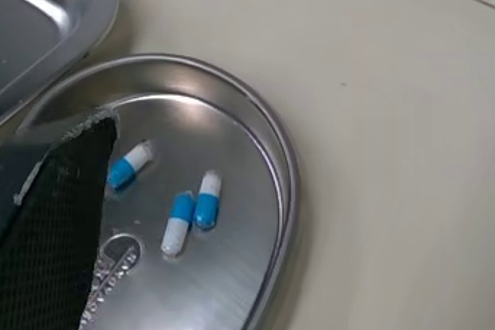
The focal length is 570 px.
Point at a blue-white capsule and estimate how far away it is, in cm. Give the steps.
Position in the image: (183, 207)
Edge pixels: (168, 255), (189, 191)
Size in pixels = sqrt((189 - 168)^2 + (255 - 191)^2) = 67 px
True size: about 2.4 cm
Distance = focal length * true size / size in pixels = 570 * 2.4 / 67 = 20.4 cm
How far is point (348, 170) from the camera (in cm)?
21.2
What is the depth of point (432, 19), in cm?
26.4
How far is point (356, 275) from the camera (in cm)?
18.7
